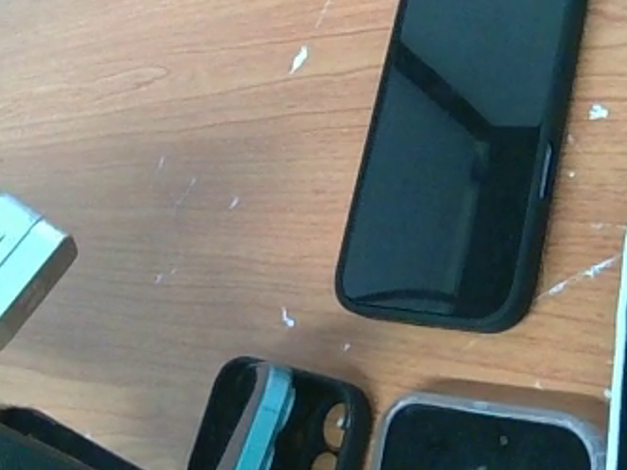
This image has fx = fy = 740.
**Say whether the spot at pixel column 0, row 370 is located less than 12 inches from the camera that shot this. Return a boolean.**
False

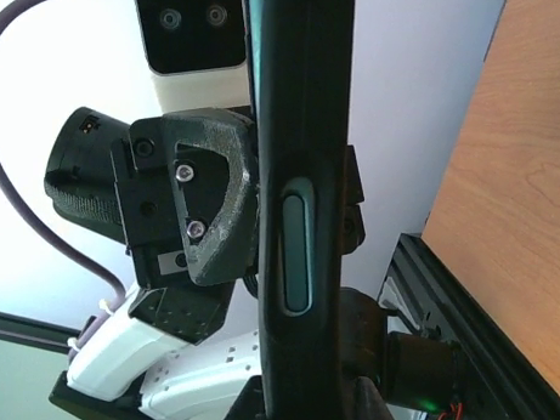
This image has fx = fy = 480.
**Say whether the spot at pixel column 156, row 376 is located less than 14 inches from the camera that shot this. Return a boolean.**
False

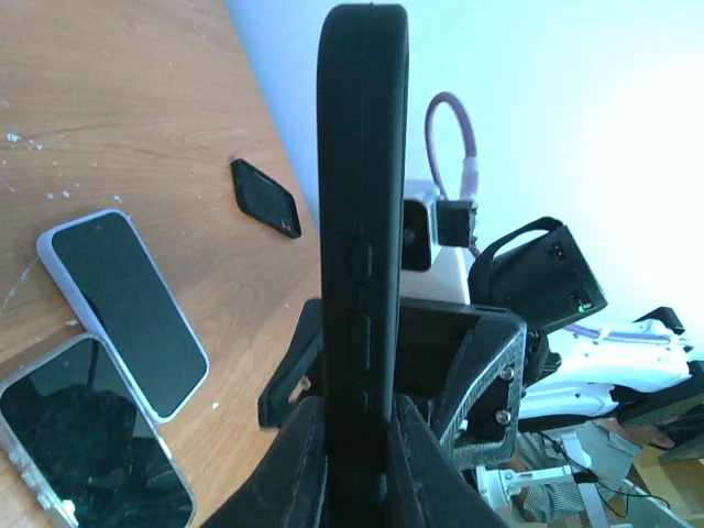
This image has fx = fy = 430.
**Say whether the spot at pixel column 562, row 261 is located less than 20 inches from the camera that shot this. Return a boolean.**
True

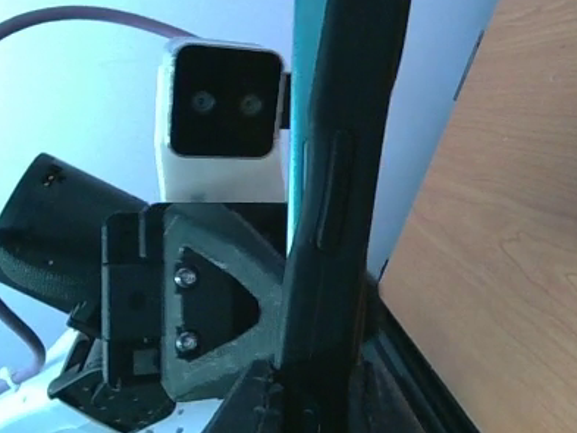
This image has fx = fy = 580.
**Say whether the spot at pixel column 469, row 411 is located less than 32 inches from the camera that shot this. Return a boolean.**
True

